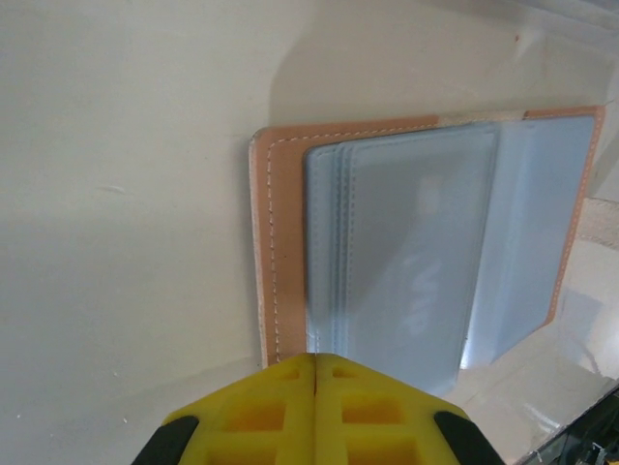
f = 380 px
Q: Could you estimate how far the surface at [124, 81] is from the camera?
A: Roughly 0.067 meters.
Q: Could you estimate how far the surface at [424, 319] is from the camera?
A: Roughly 0.122 meters.
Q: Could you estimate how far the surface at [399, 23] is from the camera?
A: Roughly 0.095 meters.
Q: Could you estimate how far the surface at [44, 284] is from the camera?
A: Roughly 0.069 meters.
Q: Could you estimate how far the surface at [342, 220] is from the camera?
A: Roughly 0.094 meters.
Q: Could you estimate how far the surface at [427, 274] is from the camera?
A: Roughly 0.116 meters.
